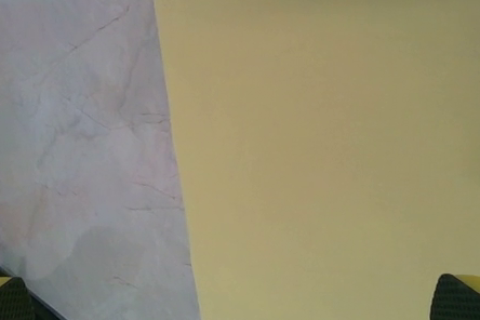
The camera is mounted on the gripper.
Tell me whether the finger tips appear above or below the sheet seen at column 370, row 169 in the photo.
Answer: below
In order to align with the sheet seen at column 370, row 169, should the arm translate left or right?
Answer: right
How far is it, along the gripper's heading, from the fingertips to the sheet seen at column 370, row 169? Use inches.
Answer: 2.0 in
